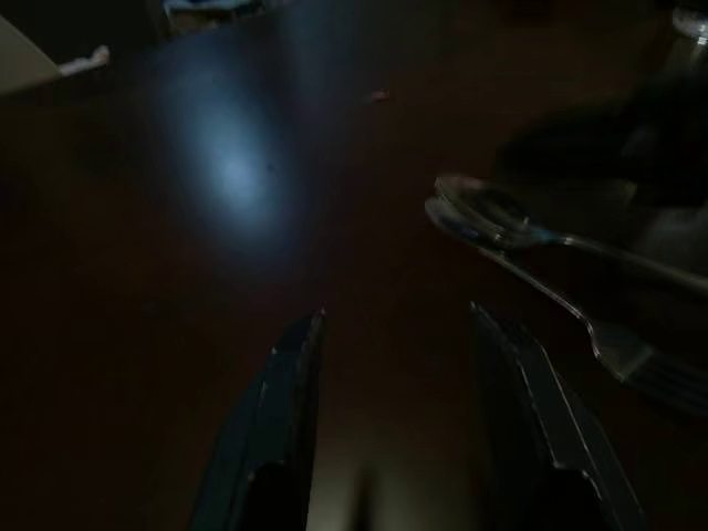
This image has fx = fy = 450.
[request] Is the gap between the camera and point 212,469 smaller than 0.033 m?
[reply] no
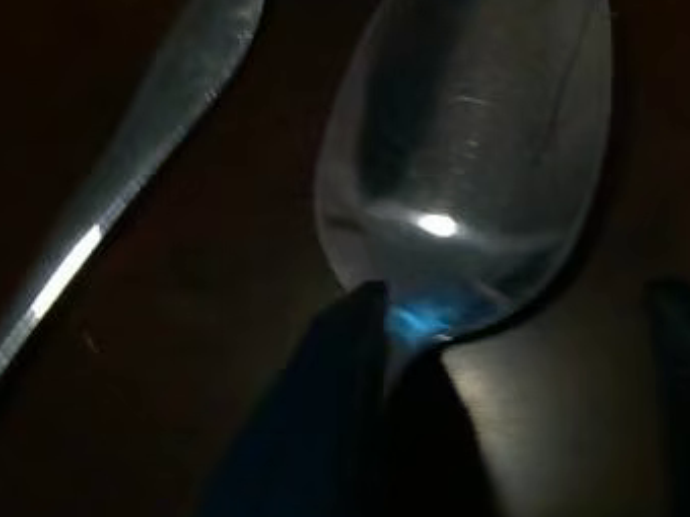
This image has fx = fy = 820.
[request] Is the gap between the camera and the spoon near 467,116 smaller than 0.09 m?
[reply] no
